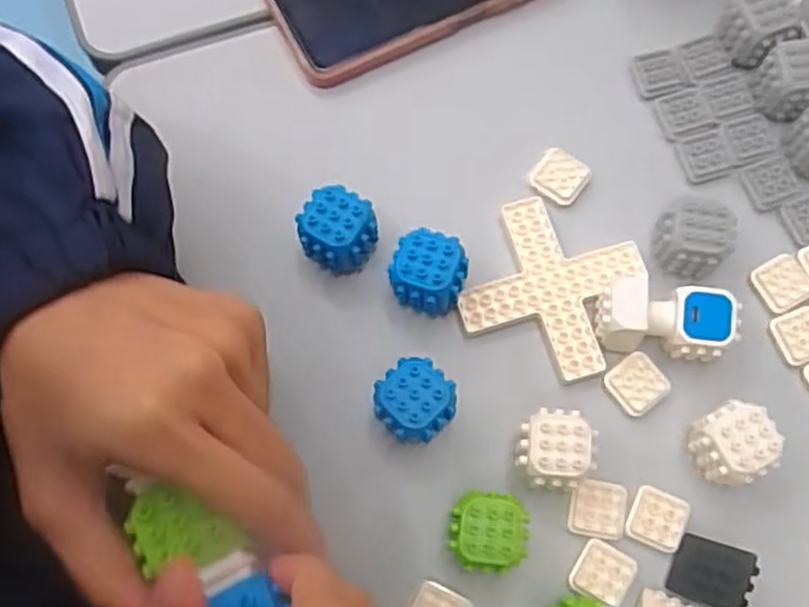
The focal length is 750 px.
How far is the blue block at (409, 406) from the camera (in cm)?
37.2
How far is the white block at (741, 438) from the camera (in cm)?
37.2
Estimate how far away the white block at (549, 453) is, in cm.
36.9
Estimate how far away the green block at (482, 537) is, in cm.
35.9
